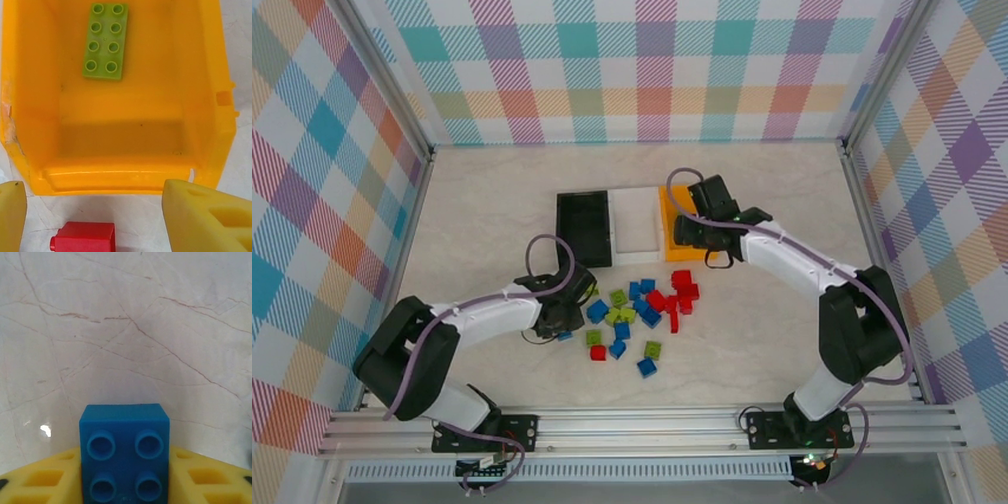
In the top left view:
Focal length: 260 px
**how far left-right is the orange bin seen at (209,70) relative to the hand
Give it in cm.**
5.8 cm to the right

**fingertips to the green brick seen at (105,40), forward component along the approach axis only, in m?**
0.138 m

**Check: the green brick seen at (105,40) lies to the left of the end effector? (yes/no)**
no

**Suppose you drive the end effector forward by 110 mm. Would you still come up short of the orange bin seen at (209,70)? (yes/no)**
no

